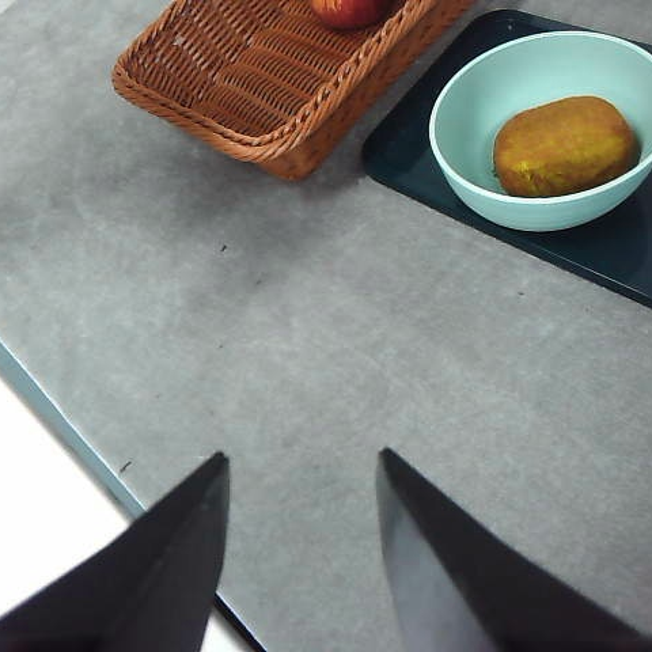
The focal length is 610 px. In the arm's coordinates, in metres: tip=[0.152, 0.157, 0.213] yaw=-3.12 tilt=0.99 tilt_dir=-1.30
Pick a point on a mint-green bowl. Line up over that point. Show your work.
Mint-green bowl: at (531, 71)
Going straight down, the gripper lands at: (447, 611)
Error right in the picture ≈ 0.091 m
Error up in the picture ≈ 0.280 m
Picture right, in the arm's axes = (cos(yaw), sin(yaw)) = (cos(-3.12), sin(-3.12)) = (-1.000, -0.022)
Picture up, in the arm's axes = (-sin(yaw), cos(yaw)) = (0.022, -1.000)
Move = error right × picture right + error up × picture up = 0.091 × (-1.000, -0.022) + 0.280 × (0.022, -1.000) = (-0.085, -0.282) m
Goal = tip + move = (0.152, 0.157) + (-0.085, -0.282) = (0.067, -0.125) m
Length of the move = √((-0.085)² + (-0.282)²) = 0.295 m
Lined up before moving (within 0.02 m)? 0.295 ≥ 0.02, so no
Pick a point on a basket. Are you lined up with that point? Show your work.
Basket: at (251, 75)
Going straight down, the gripper lands at: (447, 611)
Error right in the picture ≈ -0.101 m
Error up in the picture ≈ 0.390 m
Picture right, in the arm's axes = (cos(yaw), sin(yaw)) = (cos(-3.12), sin(-3.12)) = (-1.000, -0.022)
Picture up, in the arm's axes = (-sin(yaw), cos(yaw)) = (0.022, -1.000)
Move = error right × picture right + error up × picture up = -0.101 × (-1.000, -0.022) + 0.390 × (0.022, -1.000) = (0.110, -0.388) m
Goal = tip + move = (0.152, 0.157) + (0.110, -0.388) = (0.262, -0.231) m
Length of the move = √(0.110² + (-0.388)²) = 0.403 m
Lined up (within 0.02 m)? 0.403 ≥ 0.02, so no
